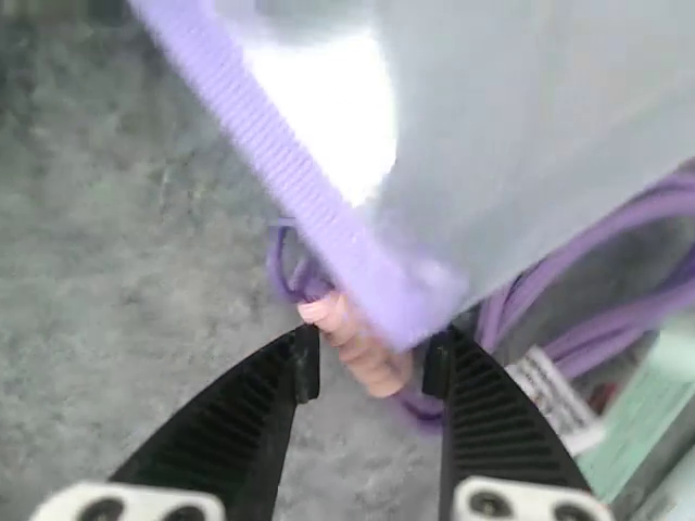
Please determine whether the point at (224, 472) is closer to the camera than the point at (307, 499). True or false?
Answer: True.
At what distance from the camera does the point at (260, 54) appear?
Answer: Approximately 10.6 centimeters.
what's the real distance the point at (317, 301) to the point at (492, 382)
Answer: Approximately 4.8 centimeters.
how much deeper in the frame is the point at (58, 408) than the point at (317, 301)
Answer: Approximately 2.1 centimeters.
how far away is the point at (492, 382) from the camera in this shot
Answer: Approximately 10.6 centimeters.
What is the distance between the point at (260, 54) and the point at (224, 472), measured point to point?
Answer: Approximately 8.3 centimeters.
Tell me the distance from the camera to the point at (190, 347).
Answer: Approximately 13.9 centimeters.
Q: distance between the point at (307, 499) and the point at (190, 347)?
Answer: Approximately 6.9 centimeters.
